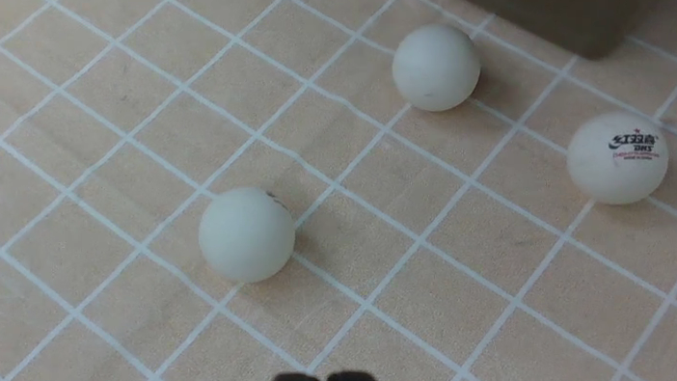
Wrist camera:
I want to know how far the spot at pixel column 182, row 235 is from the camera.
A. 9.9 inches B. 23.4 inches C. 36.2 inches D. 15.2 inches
D
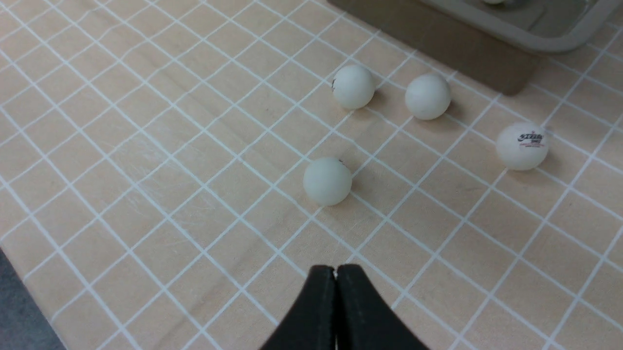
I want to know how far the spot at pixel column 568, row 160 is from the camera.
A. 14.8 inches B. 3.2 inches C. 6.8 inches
A
